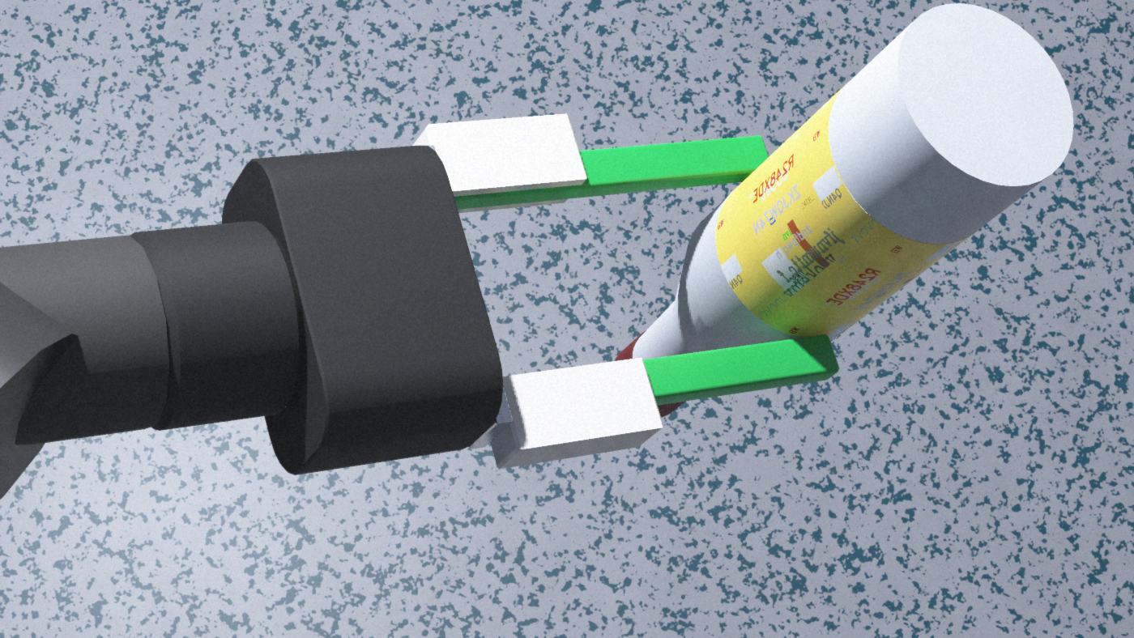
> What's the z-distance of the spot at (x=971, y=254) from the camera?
Approximately 2.14 meters.
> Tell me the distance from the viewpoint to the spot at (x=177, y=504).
2.00 meters.
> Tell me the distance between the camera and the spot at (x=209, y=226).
Approximately 0.64 meters.
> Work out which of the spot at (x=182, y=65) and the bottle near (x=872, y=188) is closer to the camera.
The bottle near (x=872, y=188) is in front.
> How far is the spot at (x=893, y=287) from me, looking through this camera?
That's 0.70 meters.
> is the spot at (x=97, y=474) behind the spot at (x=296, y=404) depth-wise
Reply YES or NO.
YES.
